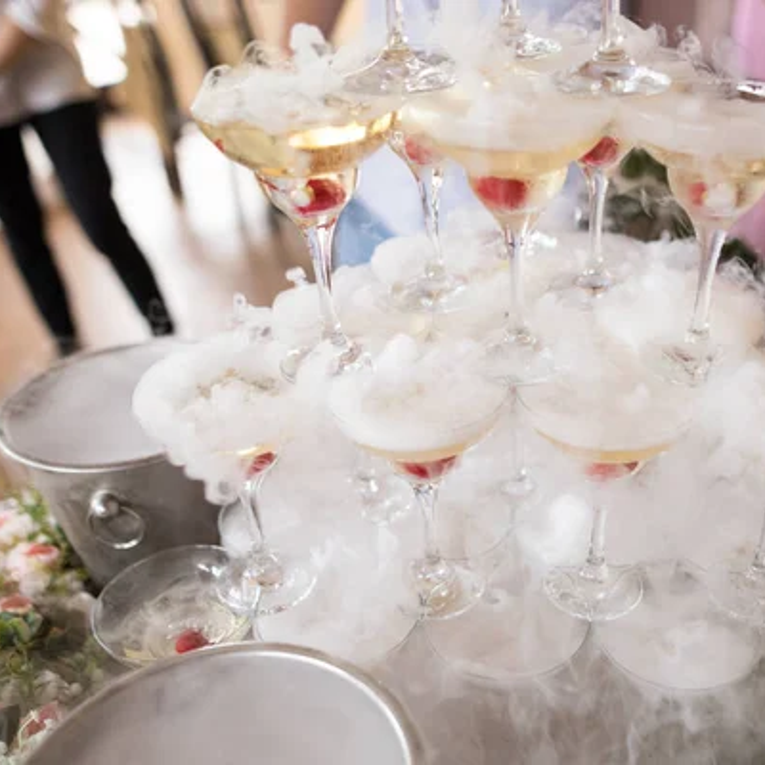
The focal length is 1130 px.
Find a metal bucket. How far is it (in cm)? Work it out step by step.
Location: (104, 459)
Edges: (48, 370), (157, 551)
Size in the image = √((157 − 48)² + (551 − 370)²) = 211 px
Actual size ≈ 17.0 cm
Distance from the camera = focal length × actual size ÷ size in the image = 1130 × 17.0 ÷ 211 = 91.0 cm
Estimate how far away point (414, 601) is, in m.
0.783
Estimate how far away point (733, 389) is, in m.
0.727
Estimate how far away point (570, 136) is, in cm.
66.0
